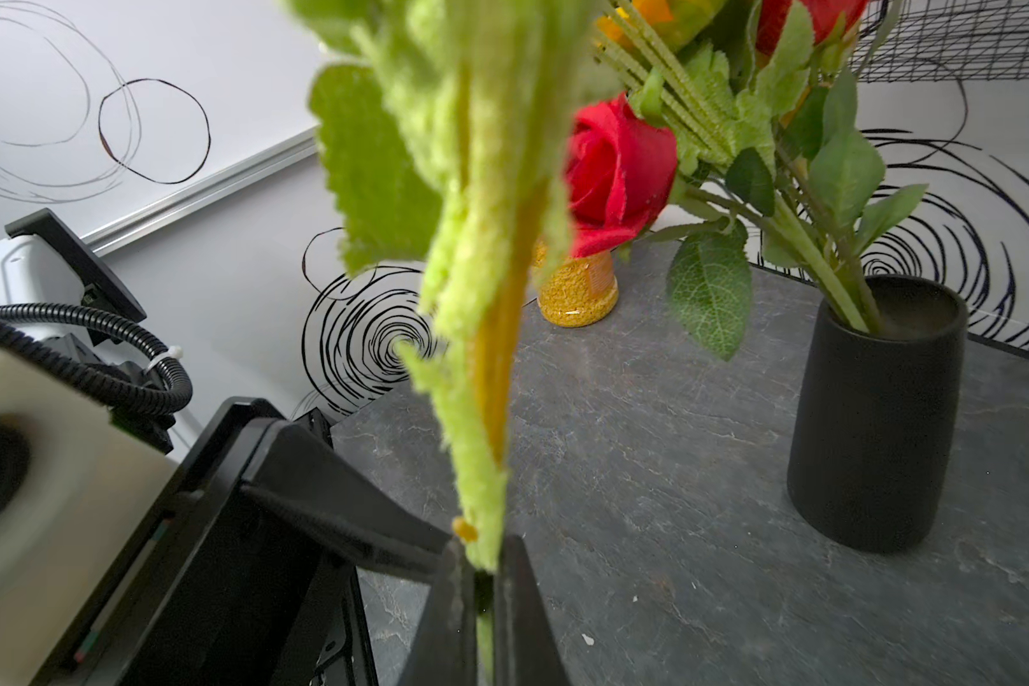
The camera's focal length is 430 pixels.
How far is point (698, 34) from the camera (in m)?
0.218
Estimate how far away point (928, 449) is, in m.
0.284
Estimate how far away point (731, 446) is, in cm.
46.9
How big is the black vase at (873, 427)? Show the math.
Real size ~ 21.3 cm
Endpoints: (853, 548), (900, 276)
Size in the image = sqrt((900 - 853)**2 + (548 - 276)**2) = 276 px
